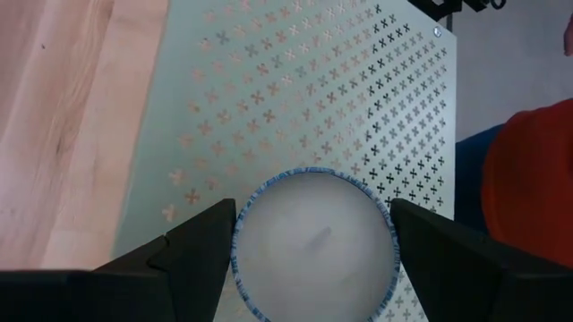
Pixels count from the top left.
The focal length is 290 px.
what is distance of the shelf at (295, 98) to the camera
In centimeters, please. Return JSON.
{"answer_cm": 18.4}

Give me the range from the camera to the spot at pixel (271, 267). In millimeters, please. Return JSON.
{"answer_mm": 99}

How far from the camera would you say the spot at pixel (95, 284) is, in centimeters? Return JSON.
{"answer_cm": 3.9}

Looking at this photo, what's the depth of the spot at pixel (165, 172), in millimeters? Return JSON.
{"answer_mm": 137}

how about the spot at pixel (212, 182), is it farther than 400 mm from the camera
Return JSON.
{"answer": false}

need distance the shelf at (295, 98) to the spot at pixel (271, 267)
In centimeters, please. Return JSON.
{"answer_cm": 11.5}

